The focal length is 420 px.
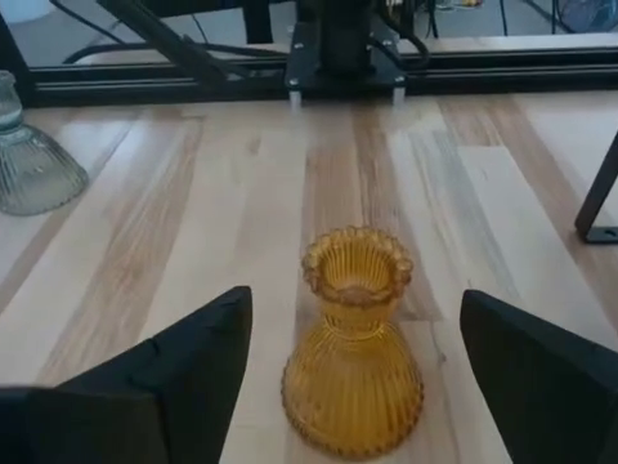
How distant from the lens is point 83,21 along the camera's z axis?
1.845 feet

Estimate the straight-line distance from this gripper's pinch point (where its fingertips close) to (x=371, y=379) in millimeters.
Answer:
77

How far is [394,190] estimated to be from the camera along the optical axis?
0.321m

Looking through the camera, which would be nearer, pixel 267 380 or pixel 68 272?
pixel 267 380

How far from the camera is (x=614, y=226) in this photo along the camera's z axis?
0.901 ft

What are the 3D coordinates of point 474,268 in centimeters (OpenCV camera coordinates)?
(10.3, 2.3, 25.8)

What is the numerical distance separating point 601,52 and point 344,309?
501 millimetres

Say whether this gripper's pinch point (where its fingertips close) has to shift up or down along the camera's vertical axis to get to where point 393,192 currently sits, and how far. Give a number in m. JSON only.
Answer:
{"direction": "up", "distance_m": 0.049}

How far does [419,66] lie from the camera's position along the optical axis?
443 millimetres

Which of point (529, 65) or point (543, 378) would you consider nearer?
point (543, 378)

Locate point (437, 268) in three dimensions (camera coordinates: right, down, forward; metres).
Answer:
(0.080, 0.023, 0.260)

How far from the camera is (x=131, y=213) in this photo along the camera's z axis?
1.049 ft

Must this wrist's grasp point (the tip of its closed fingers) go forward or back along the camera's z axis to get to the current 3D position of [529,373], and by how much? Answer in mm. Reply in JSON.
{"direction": "back", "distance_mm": 34}

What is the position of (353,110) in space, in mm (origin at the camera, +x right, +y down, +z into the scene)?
(45, -122, 423)

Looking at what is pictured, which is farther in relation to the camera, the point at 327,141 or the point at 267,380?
the point at 327,141

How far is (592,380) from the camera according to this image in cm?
6.0

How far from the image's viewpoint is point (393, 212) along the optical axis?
0.993ft

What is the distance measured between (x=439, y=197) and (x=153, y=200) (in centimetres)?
21.9

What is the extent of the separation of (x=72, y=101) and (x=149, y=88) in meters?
0.089

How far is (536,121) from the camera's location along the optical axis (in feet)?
1.263

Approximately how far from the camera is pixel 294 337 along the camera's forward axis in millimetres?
228

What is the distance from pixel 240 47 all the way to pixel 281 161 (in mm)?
270

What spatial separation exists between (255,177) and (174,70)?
0.698ft

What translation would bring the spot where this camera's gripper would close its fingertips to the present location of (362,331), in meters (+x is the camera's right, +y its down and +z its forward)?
(0.007, 0.017, 0.045)

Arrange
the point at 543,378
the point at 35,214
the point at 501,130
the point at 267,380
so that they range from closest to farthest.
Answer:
1. the point at 543,378
2. the point at 267,380
3. the point at 35,214
4. the point at 501,130

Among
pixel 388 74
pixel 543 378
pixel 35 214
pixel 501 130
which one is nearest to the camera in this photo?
pixel 543 378

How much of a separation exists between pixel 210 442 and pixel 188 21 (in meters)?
0.747
